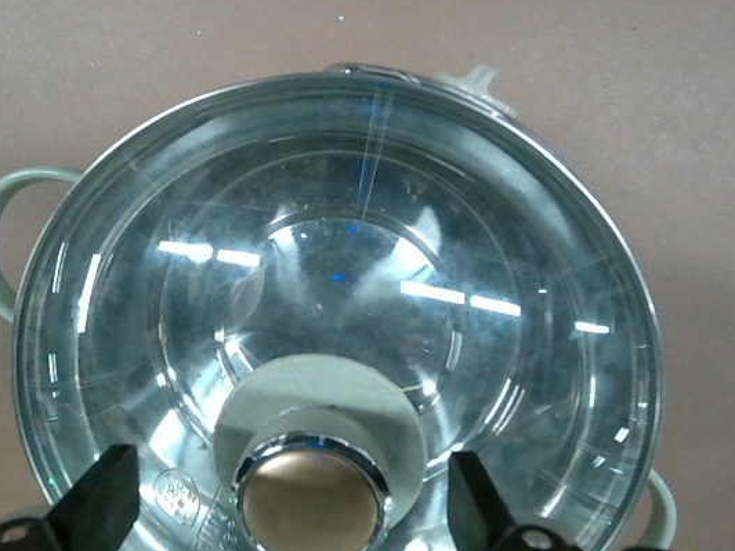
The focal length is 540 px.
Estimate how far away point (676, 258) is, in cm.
30.4
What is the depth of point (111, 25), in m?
0.303
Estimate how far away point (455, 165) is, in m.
0.184
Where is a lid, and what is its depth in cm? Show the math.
Location: (466, 214)
Edge pixels: (14, 336), (656, 336)
Apparent span = 656 - 14 = 642 px
Actual span: about 23.1 cm
Distance = focal length * actual span / apparent span = 540 * 23.1 / 642 = 19.4 cm
